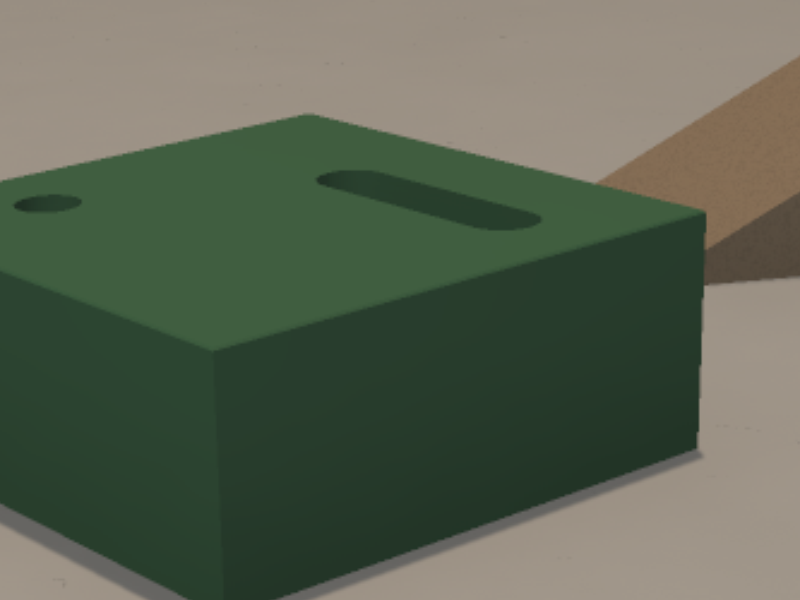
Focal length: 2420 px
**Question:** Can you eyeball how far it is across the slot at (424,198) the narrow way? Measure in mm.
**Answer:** Approximately 15 mm.

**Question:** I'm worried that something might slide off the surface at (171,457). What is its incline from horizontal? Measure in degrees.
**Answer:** Approximately 90°.

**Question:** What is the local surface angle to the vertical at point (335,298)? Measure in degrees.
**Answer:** Approximately 89°.

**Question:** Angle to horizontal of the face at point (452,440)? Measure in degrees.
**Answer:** Approximately 90°.

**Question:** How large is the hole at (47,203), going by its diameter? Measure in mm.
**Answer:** Approximately 14 mm.

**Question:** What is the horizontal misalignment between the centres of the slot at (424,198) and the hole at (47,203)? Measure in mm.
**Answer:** Approximately 78 mm.

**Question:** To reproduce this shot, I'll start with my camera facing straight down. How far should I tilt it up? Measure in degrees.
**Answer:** Approximately 73°.

